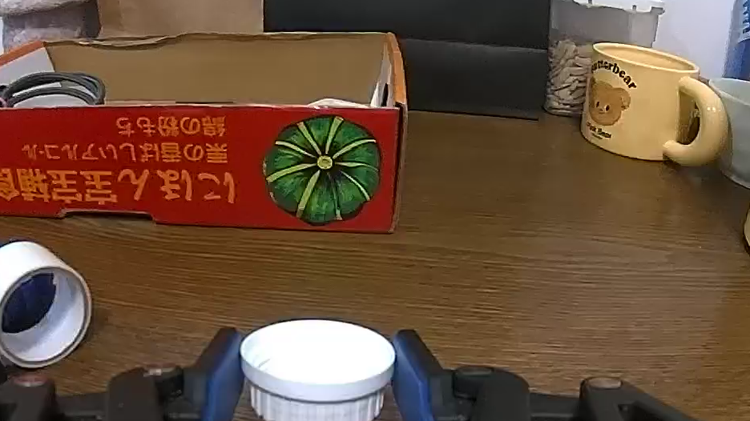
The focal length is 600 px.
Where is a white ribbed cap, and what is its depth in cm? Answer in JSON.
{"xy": [317, 374], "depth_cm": 12.1}
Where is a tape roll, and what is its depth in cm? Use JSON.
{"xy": [33, 306], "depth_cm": 22.0}
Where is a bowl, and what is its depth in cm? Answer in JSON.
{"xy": [746, 130], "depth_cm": 35.0}
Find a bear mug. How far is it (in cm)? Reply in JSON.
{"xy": [642, 114], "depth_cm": 40.4}
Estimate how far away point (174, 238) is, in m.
0.31
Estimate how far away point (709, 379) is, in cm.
20.0
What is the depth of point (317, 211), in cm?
30.8
